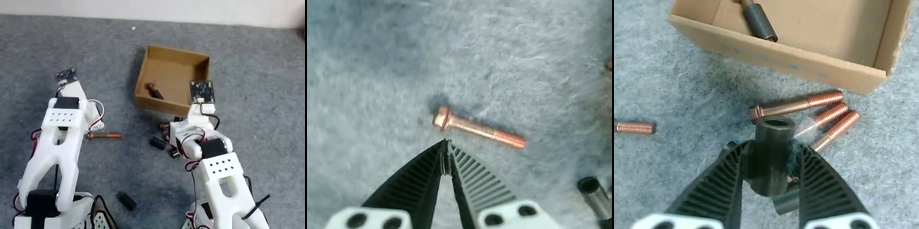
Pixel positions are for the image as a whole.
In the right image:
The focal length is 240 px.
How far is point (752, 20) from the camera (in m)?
0.20
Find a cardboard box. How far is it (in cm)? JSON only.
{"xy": [784, 60], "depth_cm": 16.7}
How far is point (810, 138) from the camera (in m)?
0.19
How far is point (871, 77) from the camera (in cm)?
14.7
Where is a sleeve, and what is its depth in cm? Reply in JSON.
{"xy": [774, 129], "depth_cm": 11.1}
